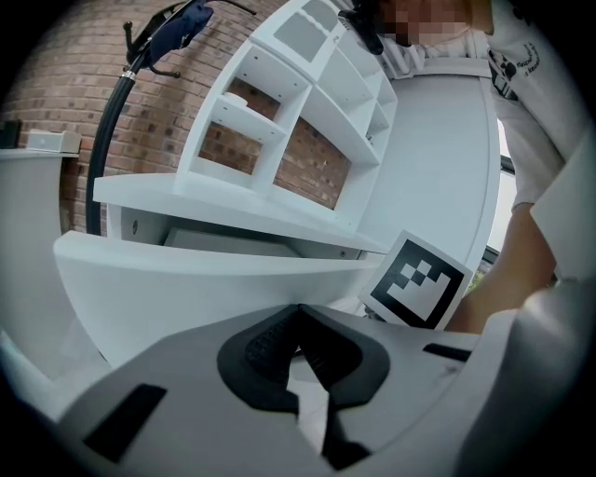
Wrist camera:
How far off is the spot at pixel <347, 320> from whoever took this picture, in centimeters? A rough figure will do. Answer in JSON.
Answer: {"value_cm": 8}
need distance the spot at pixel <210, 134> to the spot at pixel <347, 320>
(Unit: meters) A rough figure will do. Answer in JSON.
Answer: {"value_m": 0.83}
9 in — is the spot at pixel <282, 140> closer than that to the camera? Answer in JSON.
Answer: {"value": false}
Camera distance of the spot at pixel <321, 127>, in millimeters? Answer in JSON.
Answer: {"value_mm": 723}
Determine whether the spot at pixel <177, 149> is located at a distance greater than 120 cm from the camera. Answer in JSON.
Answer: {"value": false}
